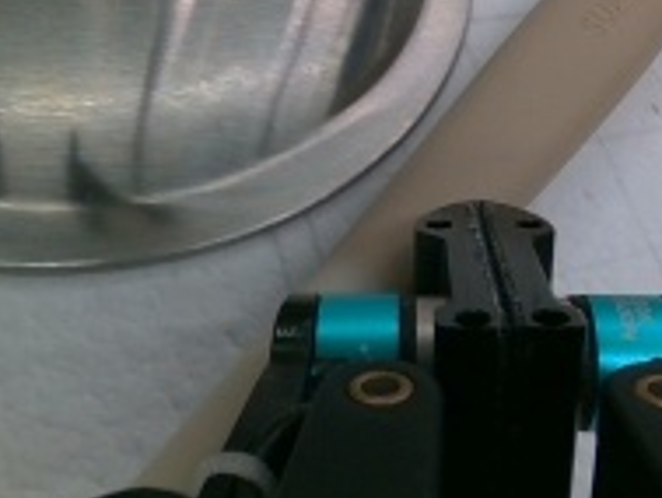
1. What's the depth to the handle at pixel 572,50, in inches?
Roughly 5.0 in
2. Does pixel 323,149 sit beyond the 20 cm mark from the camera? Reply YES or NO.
NO
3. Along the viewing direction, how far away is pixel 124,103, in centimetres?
Roughly 12.4 cm
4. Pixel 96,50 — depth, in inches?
Roughly 5.0 in
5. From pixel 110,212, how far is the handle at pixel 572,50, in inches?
Roughly 3.2 in
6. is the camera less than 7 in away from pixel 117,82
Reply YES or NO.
YES
